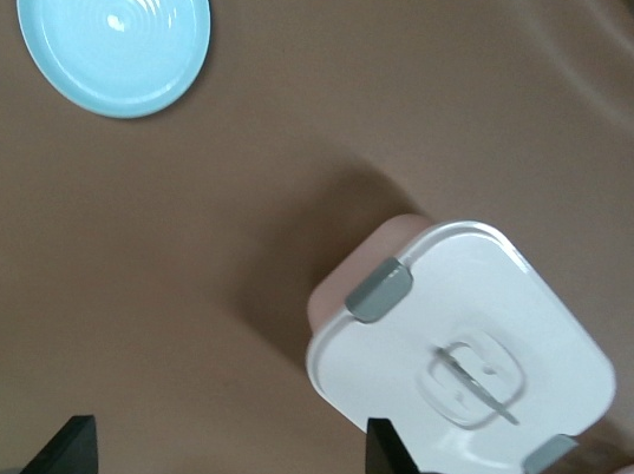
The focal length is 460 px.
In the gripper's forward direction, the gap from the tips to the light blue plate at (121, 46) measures 326mm.
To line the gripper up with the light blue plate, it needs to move 133mm to the left.
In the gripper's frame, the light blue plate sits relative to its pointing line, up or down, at 265mm up.
